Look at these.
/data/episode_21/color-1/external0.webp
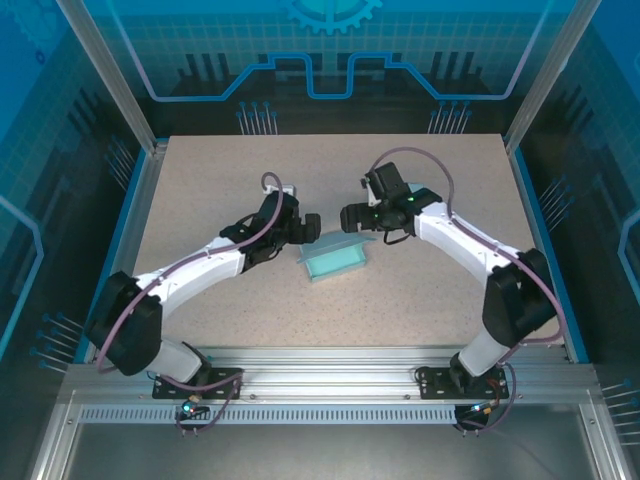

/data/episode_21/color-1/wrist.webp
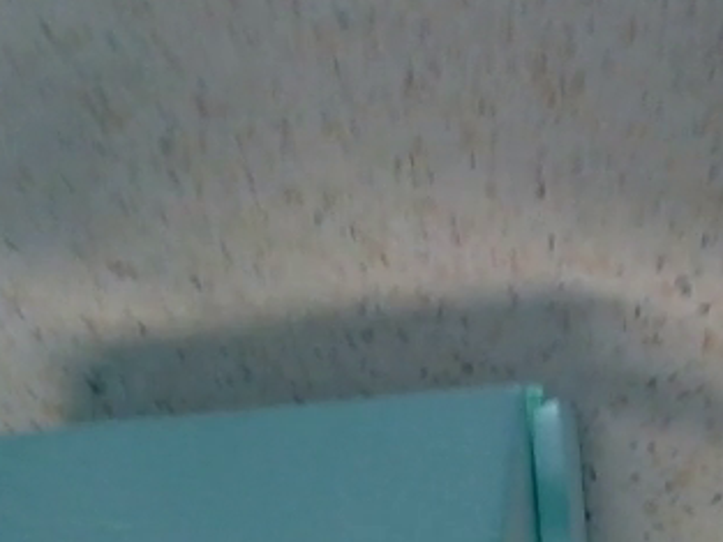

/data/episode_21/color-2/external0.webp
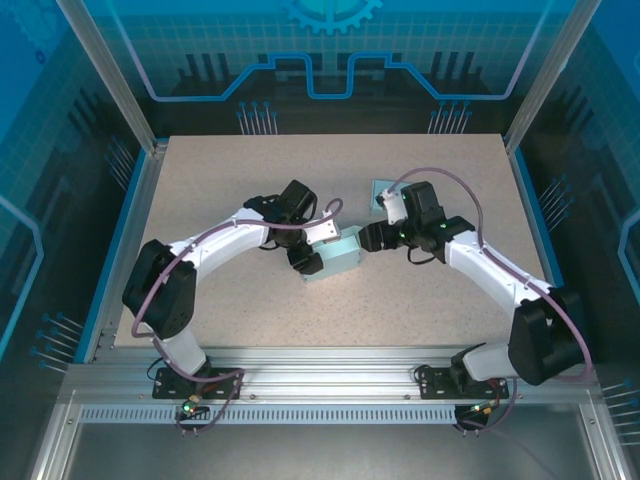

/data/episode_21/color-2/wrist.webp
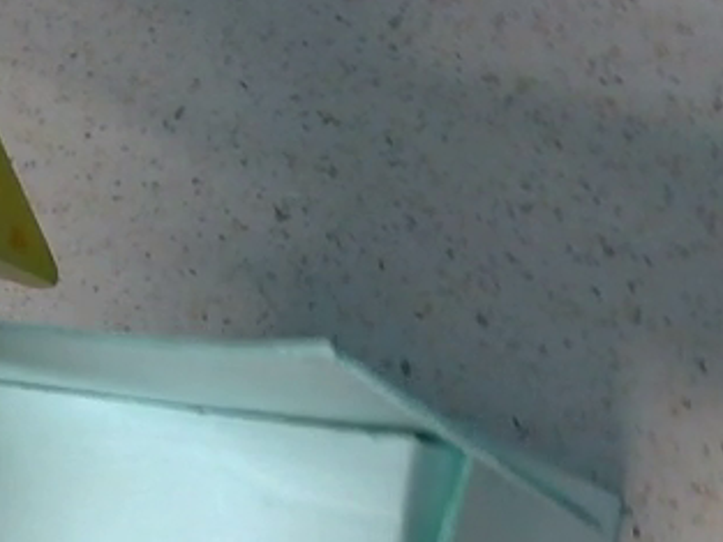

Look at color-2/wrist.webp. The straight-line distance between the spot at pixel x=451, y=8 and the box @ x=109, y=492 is 0.20 metres.
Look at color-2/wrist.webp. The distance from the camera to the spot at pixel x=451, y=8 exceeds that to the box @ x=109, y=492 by 0.13 metres.
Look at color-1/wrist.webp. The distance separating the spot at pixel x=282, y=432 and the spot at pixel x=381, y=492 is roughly 0.03 metres.
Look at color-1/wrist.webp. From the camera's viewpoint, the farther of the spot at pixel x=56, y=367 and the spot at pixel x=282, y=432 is the spot at pixel x=56, y=367.
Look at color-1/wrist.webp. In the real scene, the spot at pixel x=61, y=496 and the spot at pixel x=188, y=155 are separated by 0.11 metres, point to point.
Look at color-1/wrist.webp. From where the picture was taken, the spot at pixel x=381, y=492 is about 0.17 metres away.
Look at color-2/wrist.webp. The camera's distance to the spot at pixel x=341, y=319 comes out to 0.28 metres.
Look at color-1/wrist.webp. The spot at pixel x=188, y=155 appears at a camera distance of 0.28 metres.
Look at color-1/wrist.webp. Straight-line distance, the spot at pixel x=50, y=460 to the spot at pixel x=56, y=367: 0.07 metres.
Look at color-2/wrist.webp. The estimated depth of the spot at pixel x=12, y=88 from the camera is 0.39 metres.
